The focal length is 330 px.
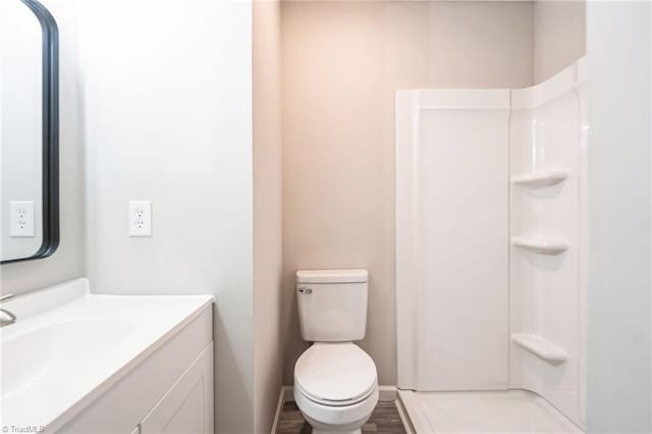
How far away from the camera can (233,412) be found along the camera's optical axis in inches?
48.3

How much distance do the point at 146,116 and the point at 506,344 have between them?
2273 millimetres

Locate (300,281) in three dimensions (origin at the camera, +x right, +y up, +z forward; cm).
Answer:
(-15, -38, 194)

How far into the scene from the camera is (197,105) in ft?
4.03

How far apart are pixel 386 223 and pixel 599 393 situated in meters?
1.65

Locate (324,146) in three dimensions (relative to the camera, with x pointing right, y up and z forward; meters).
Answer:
(-0.01, 0.45, 2.09)

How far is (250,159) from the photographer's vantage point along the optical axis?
1.23 meters

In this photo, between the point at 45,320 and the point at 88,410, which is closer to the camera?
the point at 88,410

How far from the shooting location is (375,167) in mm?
2092

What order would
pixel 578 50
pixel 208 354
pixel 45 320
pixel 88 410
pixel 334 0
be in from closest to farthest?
1. pixel 88 410
2. pixel 45 320
3. pixel 208 354
4. pixel 578 50
5. pixel 334 0

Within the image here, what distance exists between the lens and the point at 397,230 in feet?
6.77

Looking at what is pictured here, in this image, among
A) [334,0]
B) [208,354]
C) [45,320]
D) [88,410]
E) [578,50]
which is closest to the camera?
[88,410]

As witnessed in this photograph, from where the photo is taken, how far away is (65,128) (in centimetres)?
118

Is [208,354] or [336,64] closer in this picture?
[208,354]

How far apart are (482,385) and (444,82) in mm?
1897

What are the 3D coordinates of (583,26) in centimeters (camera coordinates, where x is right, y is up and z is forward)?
(131, 97, 169)

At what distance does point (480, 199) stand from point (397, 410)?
1.36 meters

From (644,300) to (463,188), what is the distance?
5.68 feet

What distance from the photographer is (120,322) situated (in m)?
0.99

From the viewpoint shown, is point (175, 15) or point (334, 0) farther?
point (334, 0)

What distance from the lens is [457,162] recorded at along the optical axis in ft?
6.70

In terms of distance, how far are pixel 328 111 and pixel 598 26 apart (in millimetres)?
1706

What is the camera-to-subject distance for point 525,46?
2.10 meters
